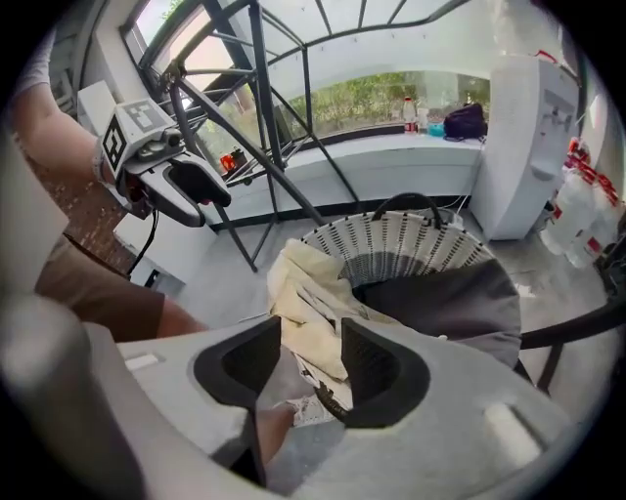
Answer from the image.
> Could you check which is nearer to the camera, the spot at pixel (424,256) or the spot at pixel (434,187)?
the spot at pixel (424,256)
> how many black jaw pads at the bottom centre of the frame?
two
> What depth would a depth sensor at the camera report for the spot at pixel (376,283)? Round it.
48 centimetres
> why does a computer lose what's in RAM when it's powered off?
Standard RAM is volatile, so it needs power to hold its data.
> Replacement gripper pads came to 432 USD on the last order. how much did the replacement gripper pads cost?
432 USD
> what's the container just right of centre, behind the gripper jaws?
It's a laundry-style basket with slotted sides.
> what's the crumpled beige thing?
a piece of fabric
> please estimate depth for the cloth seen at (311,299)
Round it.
32 centimetres
